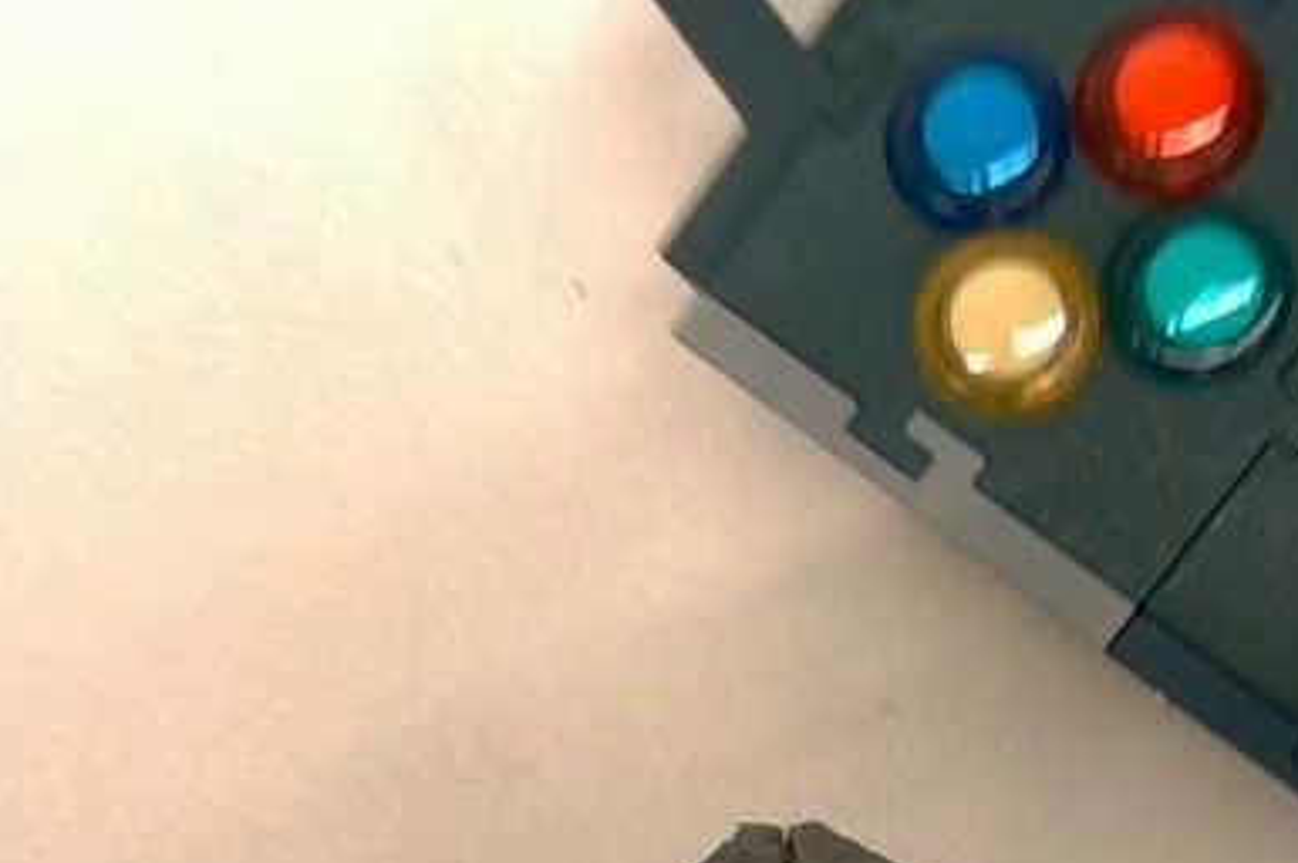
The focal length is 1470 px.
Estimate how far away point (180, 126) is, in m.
0.367
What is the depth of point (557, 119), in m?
0.352
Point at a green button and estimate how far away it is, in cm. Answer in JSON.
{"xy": [1208, 288], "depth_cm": 24.4}
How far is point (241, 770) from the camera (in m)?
0.382
